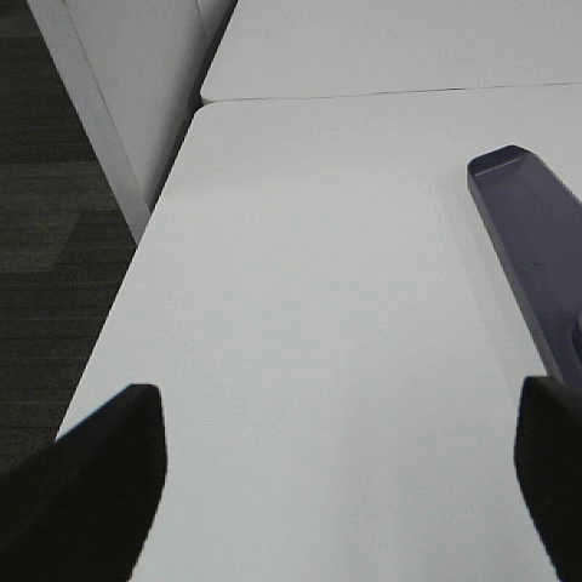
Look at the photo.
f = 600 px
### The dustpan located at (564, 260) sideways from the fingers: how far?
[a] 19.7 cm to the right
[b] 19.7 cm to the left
[a] 19.7 cm to the right

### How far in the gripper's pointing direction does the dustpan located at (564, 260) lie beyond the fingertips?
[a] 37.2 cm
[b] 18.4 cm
[a] 37.2 cm

